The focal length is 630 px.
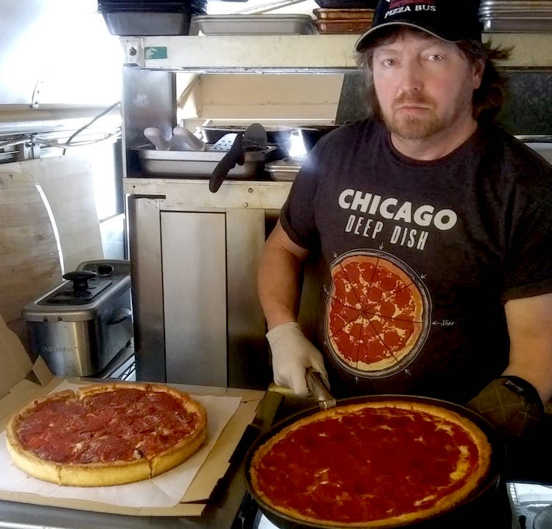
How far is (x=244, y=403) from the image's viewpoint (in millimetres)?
1438

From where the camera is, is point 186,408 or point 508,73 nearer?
point 186,408

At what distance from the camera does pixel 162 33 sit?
5.87 ft

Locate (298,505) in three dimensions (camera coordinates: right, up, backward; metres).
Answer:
(0.04, -0.39, -1.02)

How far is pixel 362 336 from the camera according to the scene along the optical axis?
151 centimetres

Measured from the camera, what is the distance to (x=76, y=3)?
2.50 m

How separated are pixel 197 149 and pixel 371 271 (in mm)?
732

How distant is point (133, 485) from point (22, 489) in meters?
0.19

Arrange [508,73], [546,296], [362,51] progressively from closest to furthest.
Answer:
[546,296] < [362,51] < [508,73]

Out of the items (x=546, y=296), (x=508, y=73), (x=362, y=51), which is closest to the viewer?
(x=546, y=296)

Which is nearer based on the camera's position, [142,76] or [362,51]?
[362,51]

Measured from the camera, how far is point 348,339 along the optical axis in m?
1.54

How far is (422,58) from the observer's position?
146 cm

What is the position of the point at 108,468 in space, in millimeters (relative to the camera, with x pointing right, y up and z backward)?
(-297, -364, -1122)

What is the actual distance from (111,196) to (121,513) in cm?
244

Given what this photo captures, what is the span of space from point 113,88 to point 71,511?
94.5 inches

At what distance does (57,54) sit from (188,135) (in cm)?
89

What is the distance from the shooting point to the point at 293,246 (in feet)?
5.65

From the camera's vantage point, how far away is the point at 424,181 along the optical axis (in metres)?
1.48

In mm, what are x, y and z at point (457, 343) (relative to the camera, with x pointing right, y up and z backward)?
(420, -184, -1456)

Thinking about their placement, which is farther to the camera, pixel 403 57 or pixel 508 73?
pixel 508 73

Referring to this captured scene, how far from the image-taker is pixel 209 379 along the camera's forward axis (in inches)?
76.8

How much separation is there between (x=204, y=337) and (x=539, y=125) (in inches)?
55.1
